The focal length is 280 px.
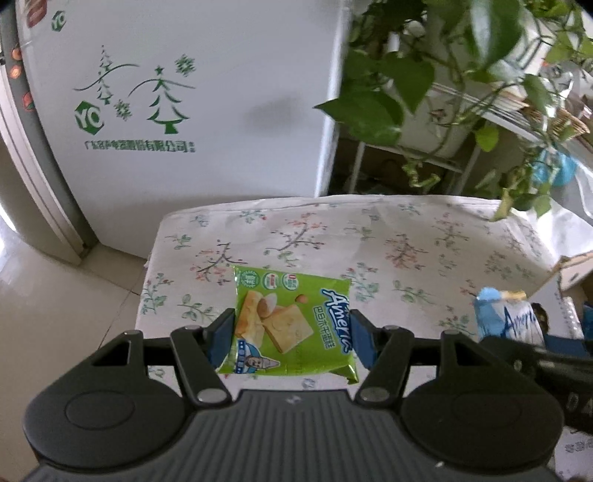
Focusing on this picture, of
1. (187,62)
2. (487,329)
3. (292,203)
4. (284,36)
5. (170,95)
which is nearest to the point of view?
(487,329)

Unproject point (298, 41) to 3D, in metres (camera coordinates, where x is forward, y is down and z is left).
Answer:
(0.190, -0.179, -0.004)

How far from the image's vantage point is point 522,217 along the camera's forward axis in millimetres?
357

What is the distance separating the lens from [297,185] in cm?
31.7

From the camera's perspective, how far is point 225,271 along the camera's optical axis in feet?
0.843

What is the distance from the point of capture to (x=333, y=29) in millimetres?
175

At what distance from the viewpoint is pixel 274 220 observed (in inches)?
12.10

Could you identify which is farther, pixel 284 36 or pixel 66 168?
pixel 66 168

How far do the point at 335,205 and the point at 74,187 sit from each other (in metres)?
0.514

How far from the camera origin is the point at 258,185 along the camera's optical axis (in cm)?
32.8

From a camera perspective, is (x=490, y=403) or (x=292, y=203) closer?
(x=490, y=403)

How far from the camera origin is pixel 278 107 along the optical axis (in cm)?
24.6

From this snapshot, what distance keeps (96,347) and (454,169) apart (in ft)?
2.791

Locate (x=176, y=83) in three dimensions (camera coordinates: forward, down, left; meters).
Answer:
(0.237, -0.176, 0.125)

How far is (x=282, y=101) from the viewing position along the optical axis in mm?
239

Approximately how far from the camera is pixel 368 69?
0.244m

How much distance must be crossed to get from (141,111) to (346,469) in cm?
36.6

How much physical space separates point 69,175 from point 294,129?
465mm

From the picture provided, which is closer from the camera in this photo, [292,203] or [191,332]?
[191,332]

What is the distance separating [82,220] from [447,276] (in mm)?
733

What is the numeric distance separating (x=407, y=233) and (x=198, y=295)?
0.237 metres

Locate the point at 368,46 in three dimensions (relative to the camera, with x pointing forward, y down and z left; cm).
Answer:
(27.0, -25.4, -9.4)

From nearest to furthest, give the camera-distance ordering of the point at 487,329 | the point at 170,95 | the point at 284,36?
the point at 487,329
the point at 284,36
the point at 170,95
